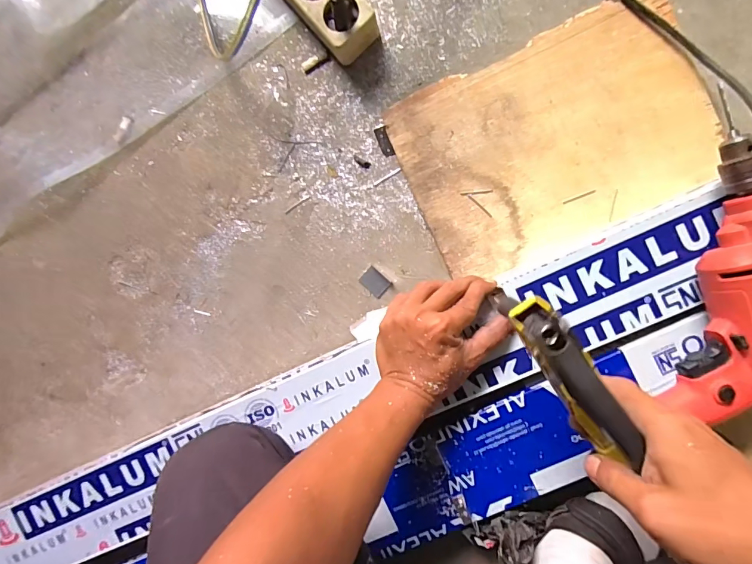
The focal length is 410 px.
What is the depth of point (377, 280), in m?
0.461
